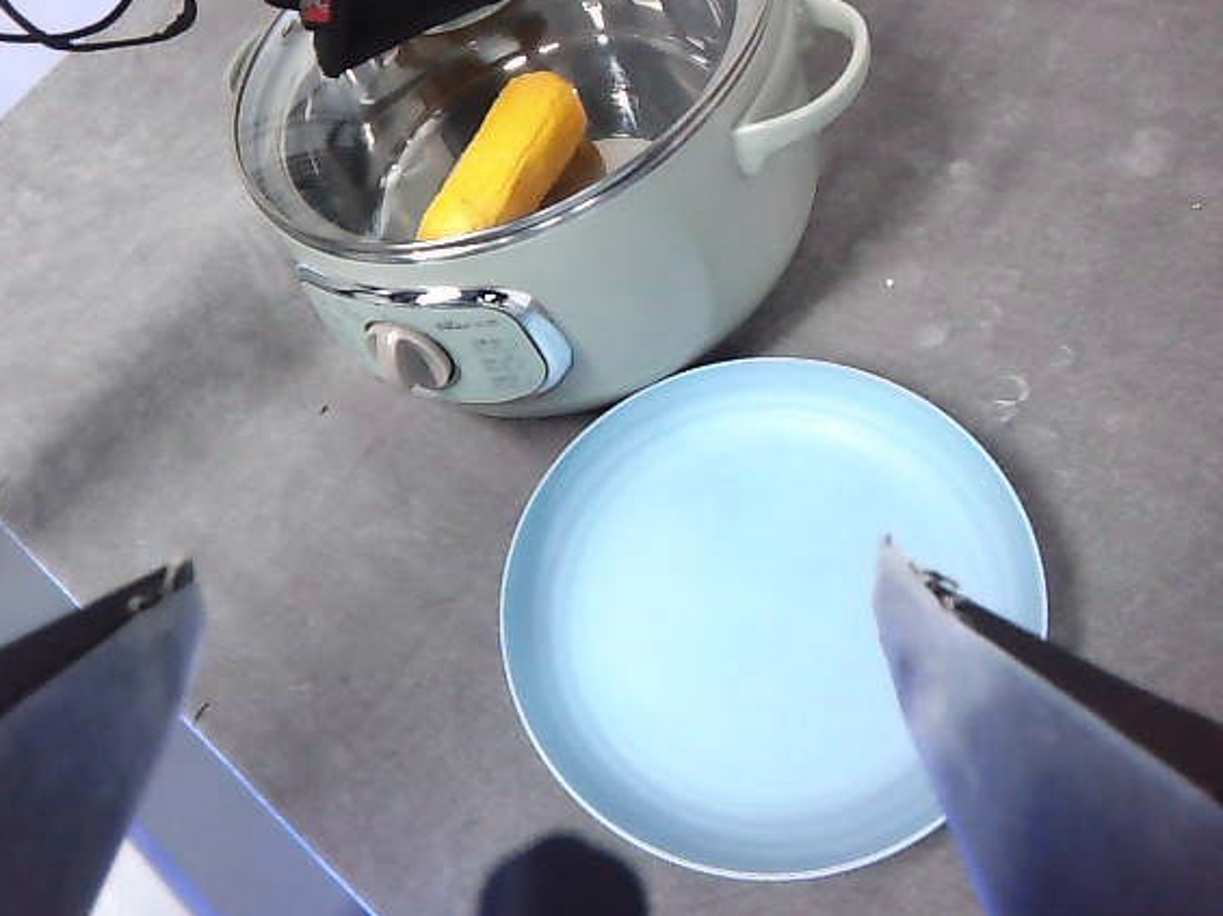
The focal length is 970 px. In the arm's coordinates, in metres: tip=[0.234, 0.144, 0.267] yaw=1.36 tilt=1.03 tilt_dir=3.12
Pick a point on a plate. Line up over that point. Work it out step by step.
Plate: at (769, 607)
Spot straight below the gripper: (754, 905)
Error right in the image ≈ 0.019 m
Error up in the image ≈ 0.100 m
Image right, in the arm's axes = (cos(yaw), sin(yaw)) = (cos(1.36), sin(1.36)) = (0.209, 0.978)
Image up, in the arm's axes = (-sin(yaw), cos(yaw)) = (-0.978, 0.209)
Move = error right × image right + error up × image up = 0.019 × (0.209, 0.978) + 0.100 × (-0.978, 0.209) = (-0.094, 0.039) m
Goal = tip + move = (0.234, 0.144) + (-0.094, 0.039) = (0.140, 0.183) m
Length of the move = √((-0.094)² + 0.039²) = 0.102 m
Already lined up (within 0.02 m)? 0.102 ≥ 0.02, so no
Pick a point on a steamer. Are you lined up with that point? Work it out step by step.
Steamer: at (596, 295)
Spot straight below the gripper: (754, 905)
Error right in the image ≈ -0.026 m
Error up in the image ≈ 0.195 m
Image right, in the arm's axes = (cos(yaw), sin(yaw)) = (cos(1.36), sin(1.36)) = (0.209, 0.978)
Image up, in the arm's axes = (-sin(yaw), cos(yaw)) = (-0.978, 0.209)
Move = error right × image right + error up × image up = -0.026 × (0.209, 0.978) + 0.195 × (-0.978, 0.209) = (-0.196, 0.015) m
Goal = tip + move = (0.234, 0.144) + (-0.196, 0.015) = (0.038, 0.159) m
Length of the move = √((-0.196)² + 0.015²) = 0.197 m
Lined up (within 0.02 m)? 0.197 ≥ 0.02, so no
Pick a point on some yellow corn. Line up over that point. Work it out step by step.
Yellow corn: at (505, 150)
Spot straight below the gripper: (754, 905)
Error right in the image ≈ -0.067 m
Error up in the image ≈ 0.295 m
Image right, in the arm's axes = (cos(yaw), sin(yaw)) = (cos(1.36), sin(1.36)) = (0.209, 0.978)
Image up, in the arm's axes = (-sin(yaw), cos(yaw)) = (-0.978, 0.209)
Move = error right × image right + error up × image up = -0.067 × (0.209, 0.978) + 0.295 × (-0.978, 0.209) = (-0.303, -0.004) m
Goal = tip + move = (0.234, 0.144) + (-0.303, -0.004) = (-0.069, 0.140) m
Length of the move = √((-0.303)² + (-0.004)²) = 0.303 m
Already lined up (within 0.02 m)? 0.303 ≥ 0.02, so no
